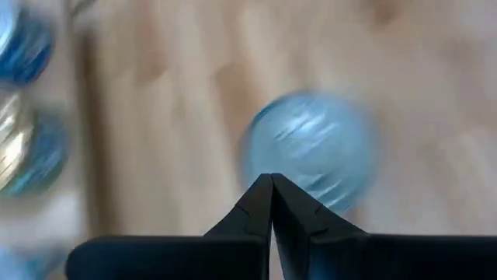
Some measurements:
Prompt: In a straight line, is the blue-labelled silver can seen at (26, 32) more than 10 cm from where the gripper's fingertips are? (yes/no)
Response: Yes

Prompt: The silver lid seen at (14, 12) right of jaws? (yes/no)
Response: No

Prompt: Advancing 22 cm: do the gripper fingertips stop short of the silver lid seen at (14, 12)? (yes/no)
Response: No

